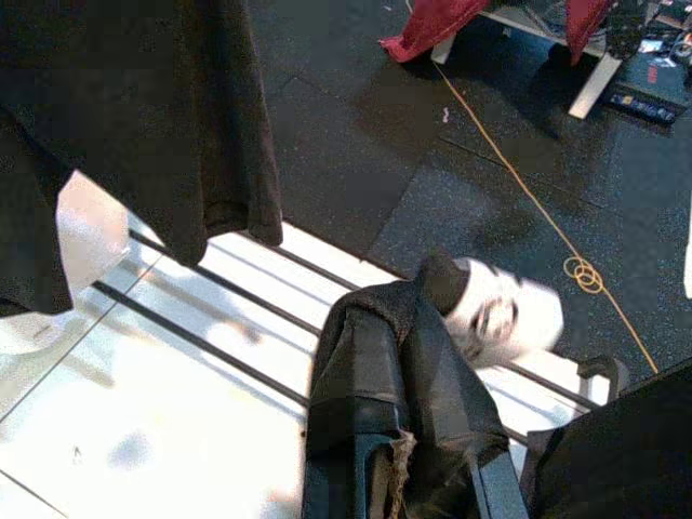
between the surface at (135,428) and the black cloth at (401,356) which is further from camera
The surface at (135,428).

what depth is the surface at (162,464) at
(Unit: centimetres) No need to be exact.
70 cm.

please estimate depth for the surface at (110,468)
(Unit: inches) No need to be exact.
27 in.

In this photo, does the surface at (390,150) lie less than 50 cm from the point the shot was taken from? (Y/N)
N.

